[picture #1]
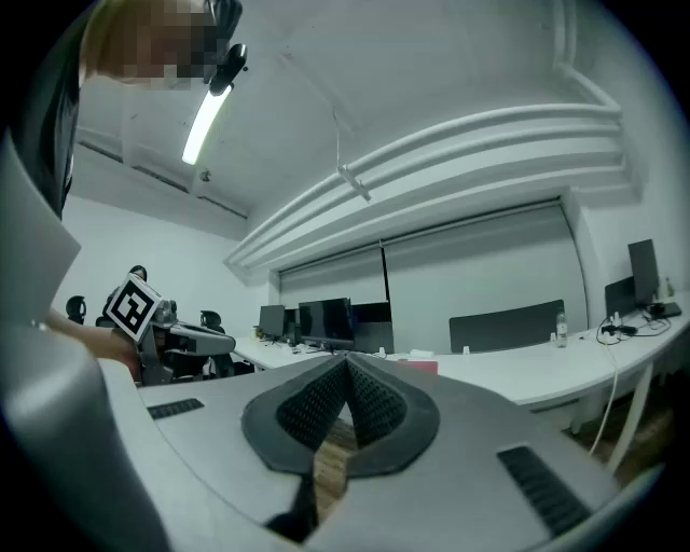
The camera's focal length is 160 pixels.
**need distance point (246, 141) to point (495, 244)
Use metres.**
~3.14 m

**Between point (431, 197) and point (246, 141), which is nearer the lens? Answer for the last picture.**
Looks like point (431, 197).

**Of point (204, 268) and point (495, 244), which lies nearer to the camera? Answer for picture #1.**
Point (495, 244) is nearer the lens.

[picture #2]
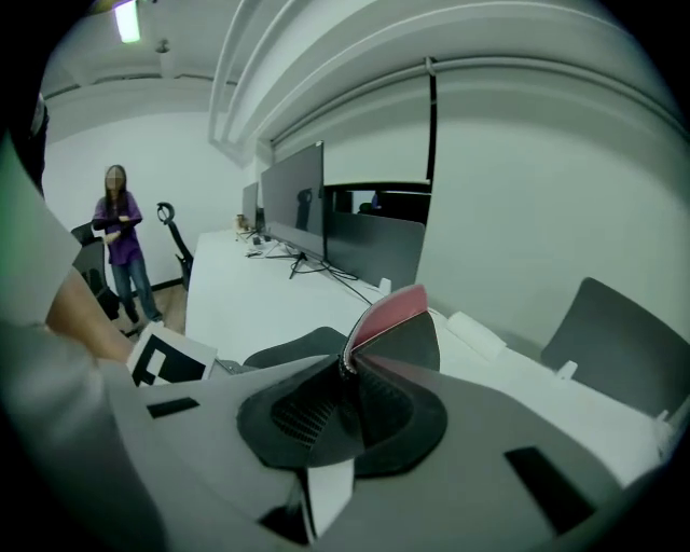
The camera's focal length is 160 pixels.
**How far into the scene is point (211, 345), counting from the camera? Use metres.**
About 0.29 m from the camera.

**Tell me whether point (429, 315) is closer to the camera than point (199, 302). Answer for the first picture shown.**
yep

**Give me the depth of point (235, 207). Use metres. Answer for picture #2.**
2.01 m from the camera.

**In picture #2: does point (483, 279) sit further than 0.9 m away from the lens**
nope

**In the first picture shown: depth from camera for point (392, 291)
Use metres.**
Close to 1.49 m.

